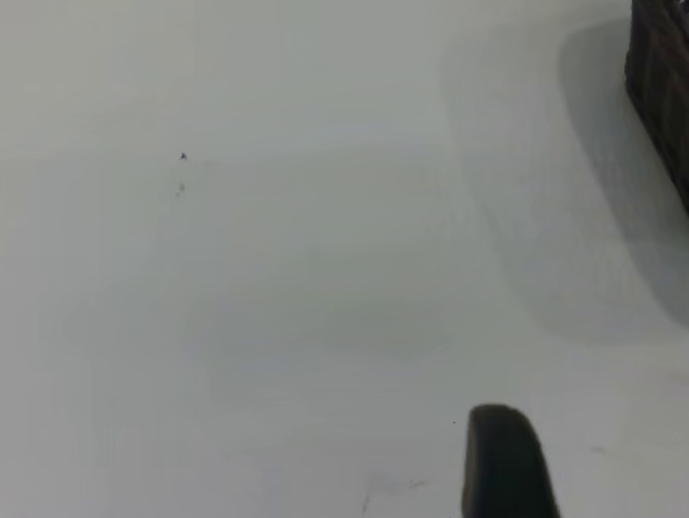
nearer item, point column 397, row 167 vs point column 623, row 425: Point column 623, row 425.
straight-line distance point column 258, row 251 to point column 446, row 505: 159 millimetres.
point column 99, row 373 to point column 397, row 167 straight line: 189 millimetres.
